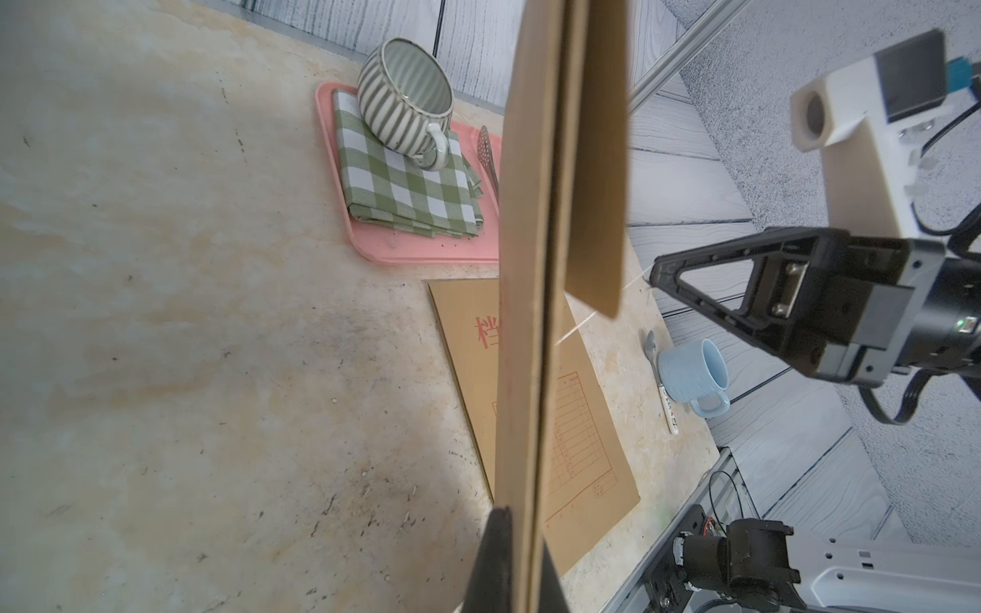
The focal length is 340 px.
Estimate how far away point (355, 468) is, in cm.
28.6
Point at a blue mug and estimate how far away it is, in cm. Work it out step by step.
Pixel: (691, 372)
Edge pixels: (667, 391), (727, 371)
Apparent size = √((727 - 667)² + (391 - 371)²) = 63 px
Actual size ≈ 11.9 cm
Depth = focal length × actual size / apparent size = 340 × 11.9 / 63 = 64.2 cm
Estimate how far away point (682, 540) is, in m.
0.497
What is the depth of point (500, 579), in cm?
6.8
